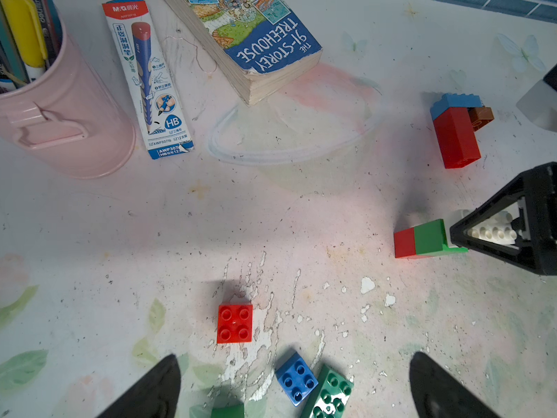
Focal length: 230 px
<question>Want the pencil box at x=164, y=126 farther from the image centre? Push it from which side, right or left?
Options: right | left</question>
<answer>right</answer>
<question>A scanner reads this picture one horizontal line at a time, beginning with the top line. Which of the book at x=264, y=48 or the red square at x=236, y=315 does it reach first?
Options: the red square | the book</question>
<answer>the book</answer>
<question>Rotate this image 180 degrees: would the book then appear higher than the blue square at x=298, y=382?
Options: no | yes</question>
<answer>no</answer>
